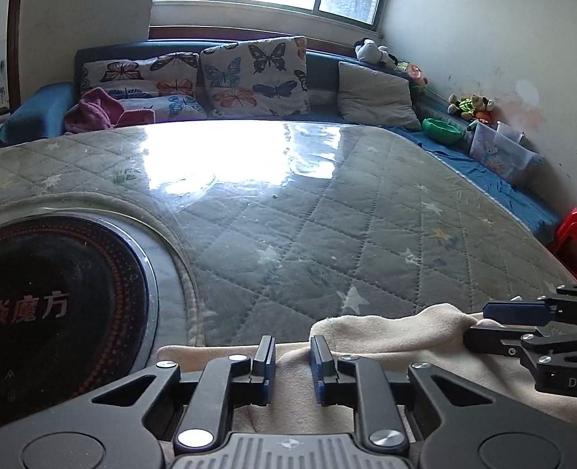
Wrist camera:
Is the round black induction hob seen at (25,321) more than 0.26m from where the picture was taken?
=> No
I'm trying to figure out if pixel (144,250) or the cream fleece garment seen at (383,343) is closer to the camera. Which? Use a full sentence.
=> Comparing how far pixel (144,250) and the cream fleece garment seen at (383,343) are from the camera, the nearer is the cream fleece garment seen at (383,343).
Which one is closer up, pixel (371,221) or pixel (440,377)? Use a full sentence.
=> Looking at pixel (371,221) and pixel (440,377), the camera sits closer to pixel (440,377).
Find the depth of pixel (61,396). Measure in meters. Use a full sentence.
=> Pixel (61,396) lies at roughly 0.132m from the camera.
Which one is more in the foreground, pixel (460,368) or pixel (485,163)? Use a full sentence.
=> Pixel (460,368) and pixel (485,163) differ in depth, and the closer of them is pixel (460,368).
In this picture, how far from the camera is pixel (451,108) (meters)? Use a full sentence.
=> The range from the camera to pixel (451,108) is 1.974m.
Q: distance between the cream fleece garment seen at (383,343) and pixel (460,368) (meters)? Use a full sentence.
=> distance from the cream fleece garment seen at (383,343) to pixel (460,368) is roughly 0.056m
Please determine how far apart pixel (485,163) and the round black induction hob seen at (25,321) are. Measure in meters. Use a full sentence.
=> Pixel (485,163) and the round black induction hob seen at (25,321) are 2.157m apart.
